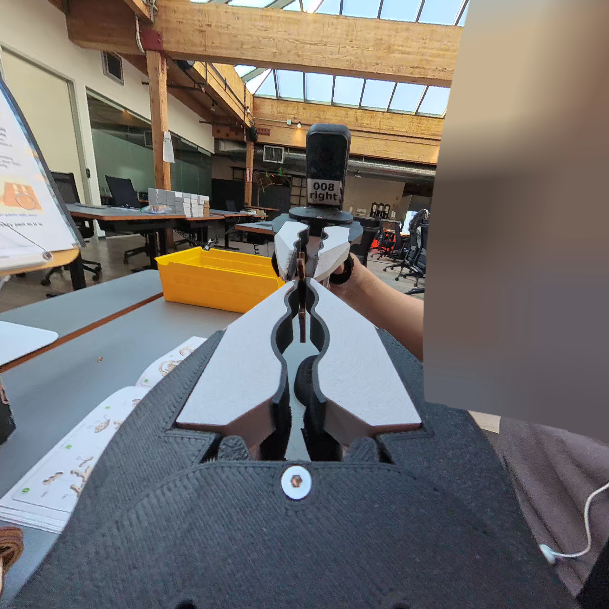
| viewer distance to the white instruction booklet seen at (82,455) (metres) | 0.24 |
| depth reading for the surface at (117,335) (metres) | 0.45 |
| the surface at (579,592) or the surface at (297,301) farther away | surface at (579,592) |
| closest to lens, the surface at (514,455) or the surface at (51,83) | surface at (514,455) |
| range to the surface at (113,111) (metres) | 4.64 |
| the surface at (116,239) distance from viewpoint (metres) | 4.91 |
